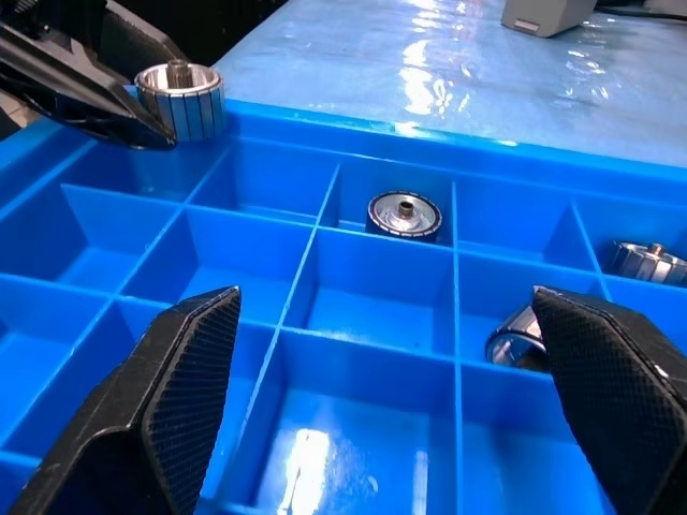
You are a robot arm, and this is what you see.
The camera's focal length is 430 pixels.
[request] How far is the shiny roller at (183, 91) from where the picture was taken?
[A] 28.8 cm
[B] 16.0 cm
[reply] [B] 16.0 cm
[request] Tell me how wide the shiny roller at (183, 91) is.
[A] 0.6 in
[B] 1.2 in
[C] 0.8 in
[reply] [B] 1.2 in
